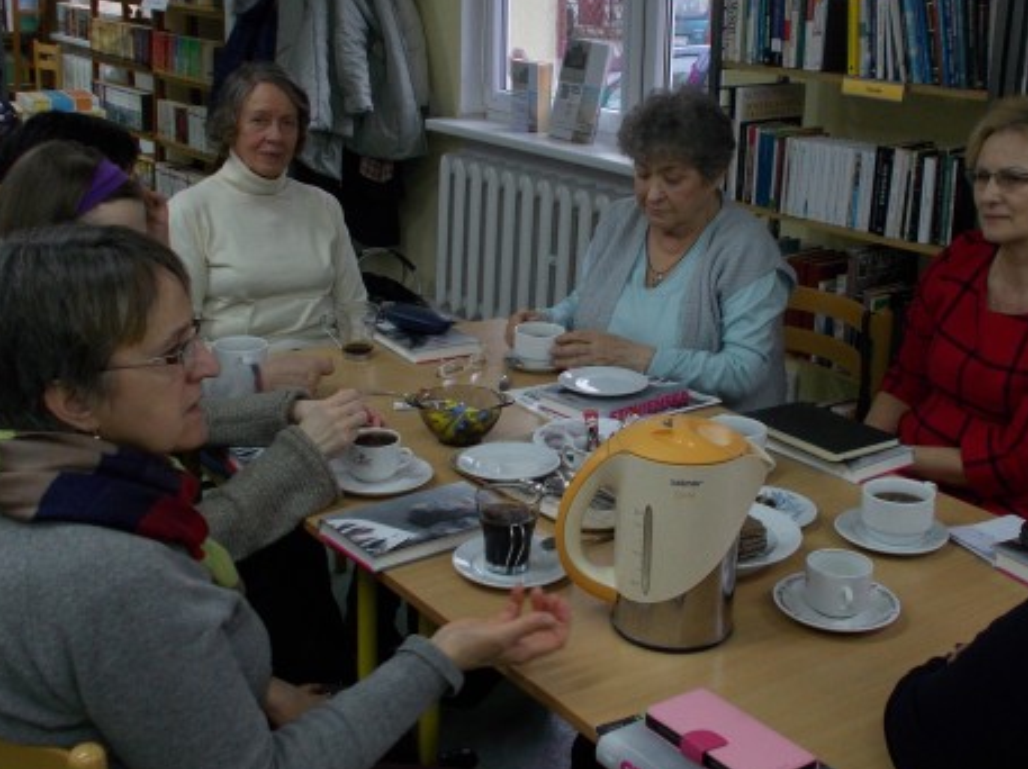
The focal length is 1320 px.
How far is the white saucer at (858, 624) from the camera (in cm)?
157.4
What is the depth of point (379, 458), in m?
1.915
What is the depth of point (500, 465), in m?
1.979
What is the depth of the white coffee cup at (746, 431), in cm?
202.1
